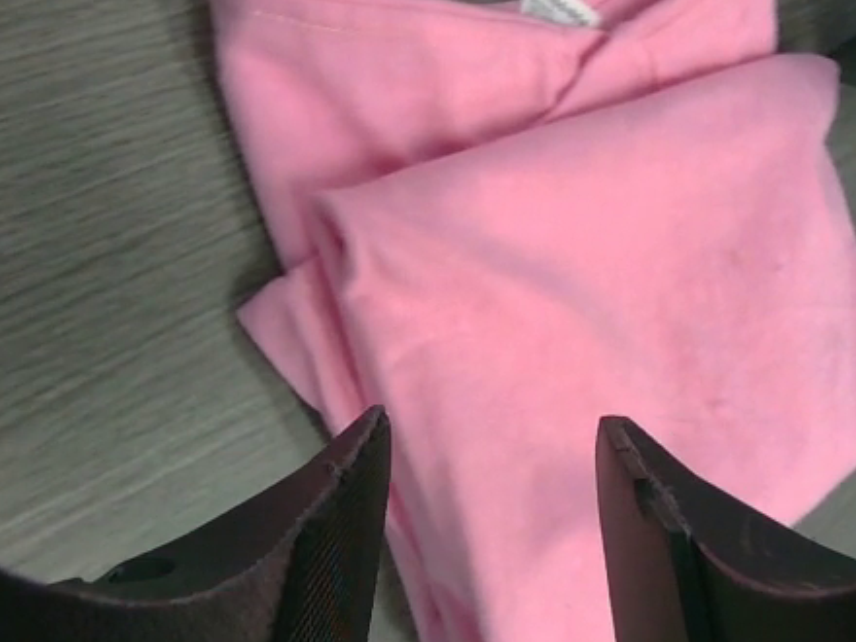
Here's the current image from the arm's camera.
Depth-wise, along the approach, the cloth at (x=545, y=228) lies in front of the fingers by 8.6 cm.
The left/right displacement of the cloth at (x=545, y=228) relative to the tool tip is 1.3 cm to the right.
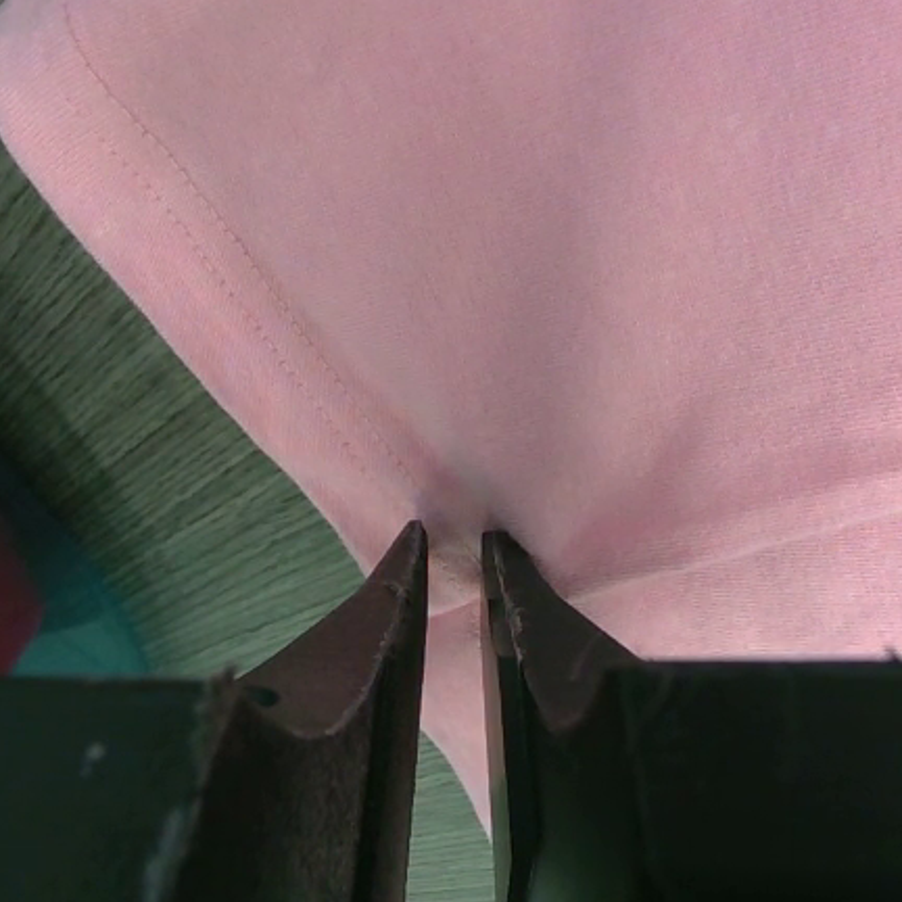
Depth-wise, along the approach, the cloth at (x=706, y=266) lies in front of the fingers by 1.1 cm.
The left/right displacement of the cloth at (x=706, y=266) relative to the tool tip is 3.6 cm to the right.
